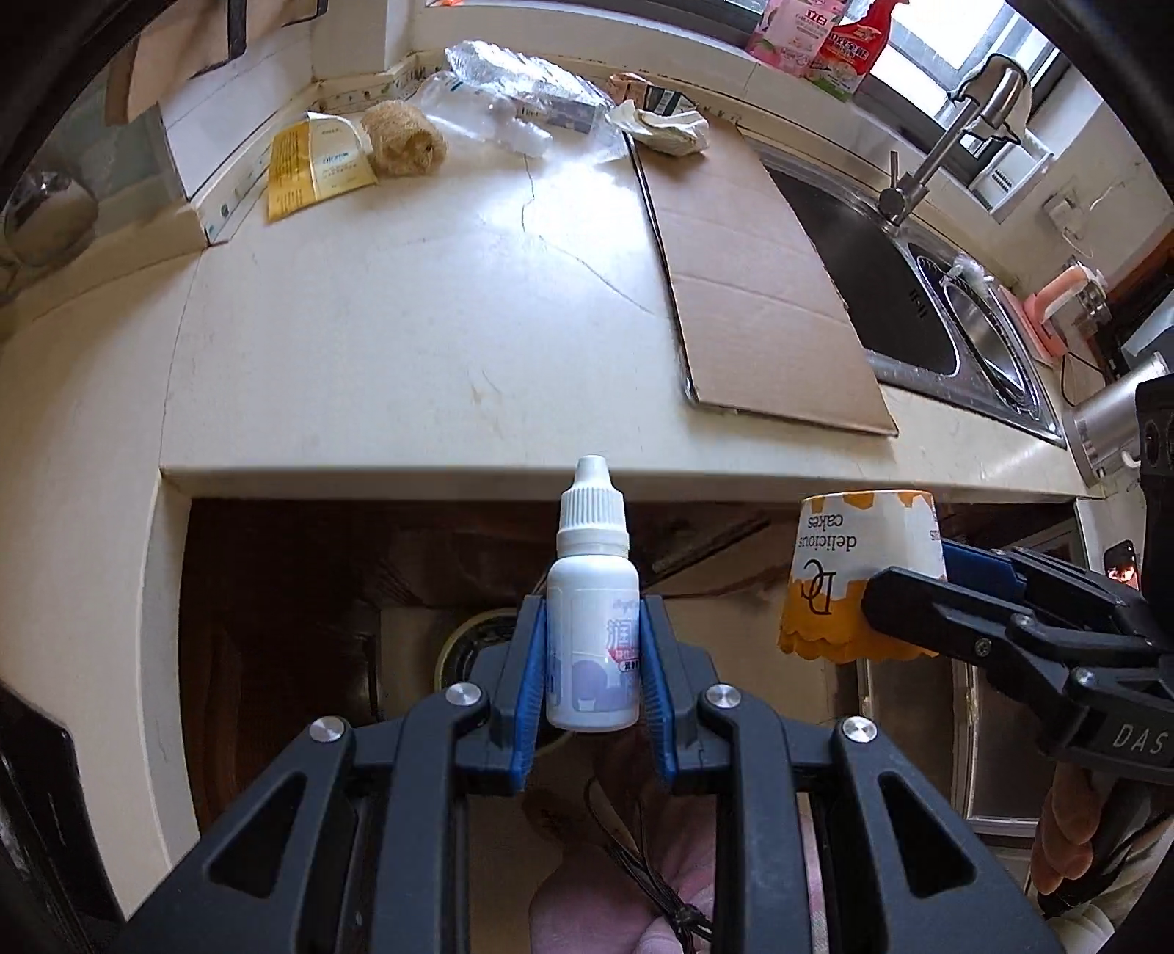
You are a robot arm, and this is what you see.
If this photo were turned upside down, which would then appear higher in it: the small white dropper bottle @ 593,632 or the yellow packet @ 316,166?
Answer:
the small white dropper bottle
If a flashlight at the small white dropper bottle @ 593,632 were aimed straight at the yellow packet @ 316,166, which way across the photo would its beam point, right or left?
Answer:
left
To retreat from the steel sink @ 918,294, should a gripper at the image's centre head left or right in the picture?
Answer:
left
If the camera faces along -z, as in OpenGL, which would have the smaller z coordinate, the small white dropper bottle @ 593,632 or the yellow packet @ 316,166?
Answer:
the yellow packet
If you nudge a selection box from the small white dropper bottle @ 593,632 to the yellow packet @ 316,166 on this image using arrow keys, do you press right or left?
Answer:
left
